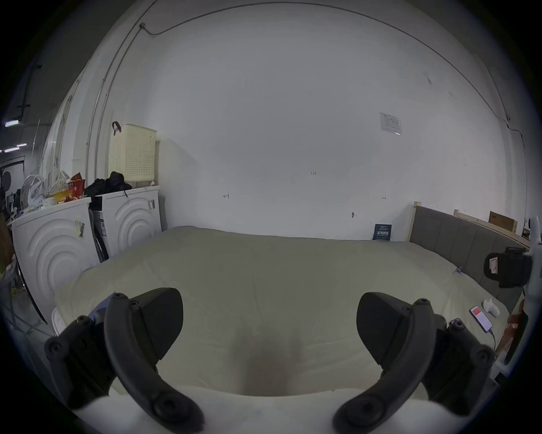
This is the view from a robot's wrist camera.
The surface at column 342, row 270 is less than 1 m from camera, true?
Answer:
yes
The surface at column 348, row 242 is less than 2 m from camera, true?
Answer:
yes
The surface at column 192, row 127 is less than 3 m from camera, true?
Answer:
yes
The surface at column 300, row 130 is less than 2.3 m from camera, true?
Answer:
yes
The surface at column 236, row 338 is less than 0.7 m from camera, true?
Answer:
yes
